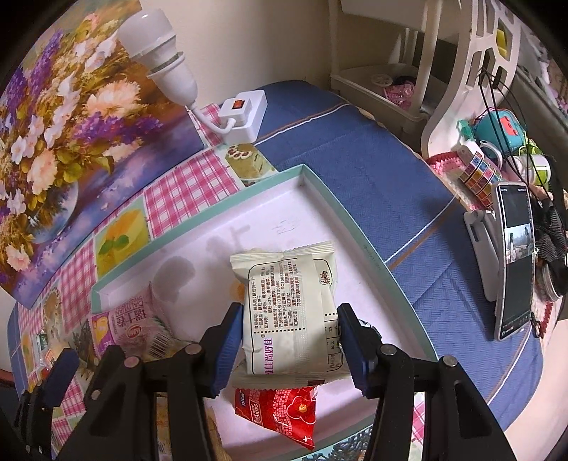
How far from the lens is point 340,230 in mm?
198

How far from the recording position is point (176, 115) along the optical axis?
0.225 m

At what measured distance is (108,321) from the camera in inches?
5.80

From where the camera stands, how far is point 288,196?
0.225 m

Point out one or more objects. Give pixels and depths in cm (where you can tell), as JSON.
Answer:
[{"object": "red pack", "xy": [280, 413], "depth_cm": 11.6}, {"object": "standing phone", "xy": [516, 260]}, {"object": "white pack", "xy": [287, 312], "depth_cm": 10.7}, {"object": "plug-in lamp", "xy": [245, 113], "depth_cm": 23.7}]

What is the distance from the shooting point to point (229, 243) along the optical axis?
21.1 centimetres

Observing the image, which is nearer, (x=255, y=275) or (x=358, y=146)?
(x=255, y=275)

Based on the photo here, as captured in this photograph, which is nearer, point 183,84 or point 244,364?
point 244,364

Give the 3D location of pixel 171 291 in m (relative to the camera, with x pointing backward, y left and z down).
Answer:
(-0.197, 0.118, 0.043)

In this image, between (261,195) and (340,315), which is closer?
(340,315)

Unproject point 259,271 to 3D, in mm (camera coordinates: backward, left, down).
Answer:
(-120, 15, 12)

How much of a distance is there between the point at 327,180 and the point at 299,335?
0.596 ft

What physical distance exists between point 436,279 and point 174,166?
36.1cm

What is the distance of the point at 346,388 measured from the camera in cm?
14.9

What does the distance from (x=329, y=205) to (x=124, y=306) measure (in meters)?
0.220

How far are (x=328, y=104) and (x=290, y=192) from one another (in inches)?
8.06

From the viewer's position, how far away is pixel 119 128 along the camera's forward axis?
0.623 ft

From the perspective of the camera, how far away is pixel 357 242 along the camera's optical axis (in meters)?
0.181
